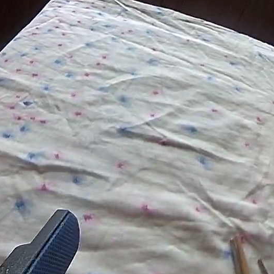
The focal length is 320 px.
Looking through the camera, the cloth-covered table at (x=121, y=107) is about 33.6 cm away.
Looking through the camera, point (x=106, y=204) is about 25.0 cm away.
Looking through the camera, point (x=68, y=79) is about 35.0 cm away.
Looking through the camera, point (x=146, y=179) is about 27.7 cm away.
